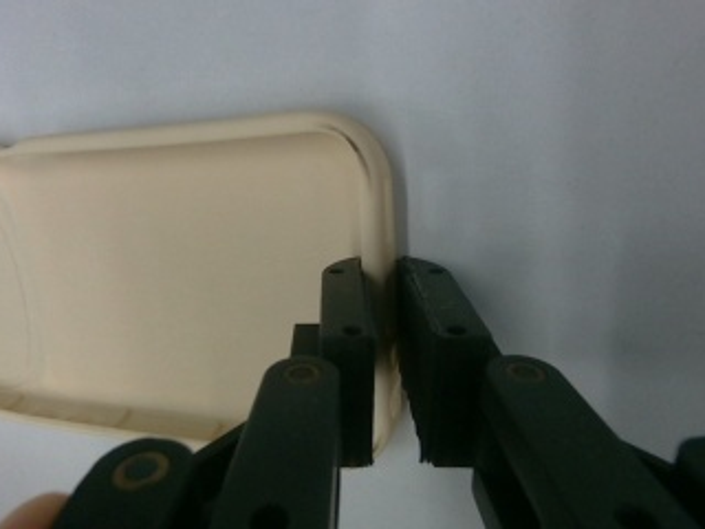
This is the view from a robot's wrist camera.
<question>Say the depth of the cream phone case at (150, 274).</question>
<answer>Approximately 4.7 inches.</answer>
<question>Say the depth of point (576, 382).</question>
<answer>Approximately 4.1 inches.</answer>
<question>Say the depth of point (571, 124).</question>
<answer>Approximately 3.6 inches.</answer>
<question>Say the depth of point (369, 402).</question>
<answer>Approximately 2.8 inches.</answer>
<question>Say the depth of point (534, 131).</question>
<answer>Approximately 3.7 inches.</answer>
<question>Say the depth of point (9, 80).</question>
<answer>Approximately 5.0 inches.</answer>
